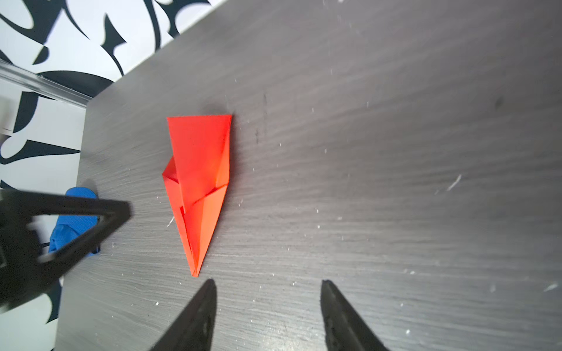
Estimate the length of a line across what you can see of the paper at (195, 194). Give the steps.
Real size ≈ 19.5 cm
Edges: (192, 274), (198, 116)
Apparent size = sqrt((198 - 192)^2 + (274 - 116)^2) = 158 px
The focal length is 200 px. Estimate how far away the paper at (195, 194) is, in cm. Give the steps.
Depth = focal length * real size / apparent size = 200 * 19.5 / 158 = 24.7 cm
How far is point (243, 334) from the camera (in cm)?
21.8
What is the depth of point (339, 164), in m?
0.191
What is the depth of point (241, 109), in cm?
26.8
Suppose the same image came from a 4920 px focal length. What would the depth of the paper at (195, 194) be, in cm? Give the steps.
Depth = focal length * real size / apparent size = 4920 * 19.5 / 158 = 607.2 cm
